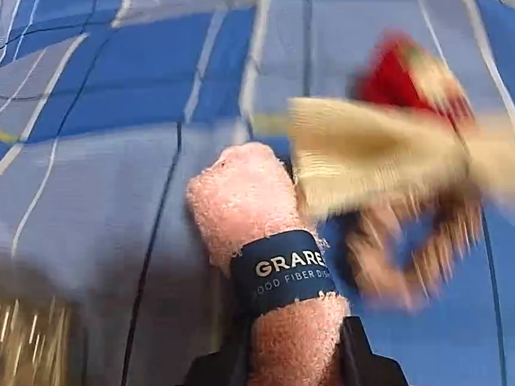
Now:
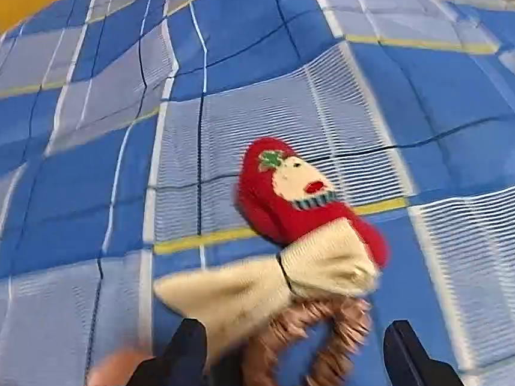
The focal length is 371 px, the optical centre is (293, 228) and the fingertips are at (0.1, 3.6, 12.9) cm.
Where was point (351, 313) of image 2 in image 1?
[471, 211]
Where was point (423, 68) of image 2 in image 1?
out of view
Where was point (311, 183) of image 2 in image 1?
[447, 84]
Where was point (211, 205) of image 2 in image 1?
[319, 92]
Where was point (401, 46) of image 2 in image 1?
[513, 7]
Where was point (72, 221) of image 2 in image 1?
[143, 89]
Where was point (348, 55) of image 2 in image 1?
out of view
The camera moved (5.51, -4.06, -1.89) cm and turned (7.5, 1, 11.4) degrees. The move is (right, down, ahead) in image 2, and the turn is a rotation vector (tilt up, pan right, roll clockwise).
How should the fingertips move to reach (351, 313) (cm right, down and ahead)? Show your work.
Same point in image 1: (471, 211)
Lens distortion: too large to triangulate
Estimated depth ~ 17.7 cm
Right of the camera = (x - centre x) * depth / focal length = (351 - 293) * 17.7 / 371 = 2.8 cm
Down from the camera = (y - centre y) * depth / focal length = (313 - 228) * 17.7 / 371 = 4.1 cm
From the fingertips = (right, down, depth) - fingertips = (2.8, 4.1, 17.7) - (0.1, 3.6, 12.9) = (2.7, 0.5, 4.8) cm
Between the fingers? no
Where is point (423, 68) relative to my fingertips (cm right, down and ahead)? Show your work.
Same point in image 1: out of view, so can't triangulate
Estimated depth ~ 27.5 cm
Right of the camera ~ 10.8 cm
Down from the camera ~ -13.3 cm
From the fingertips = (right, down, depth) - fingertips = (10.8, -13.3, 27.5) - (0.1, 3.6, 12.9) = (10.7, -16.9, 14.6) cm
Between the fingers? no
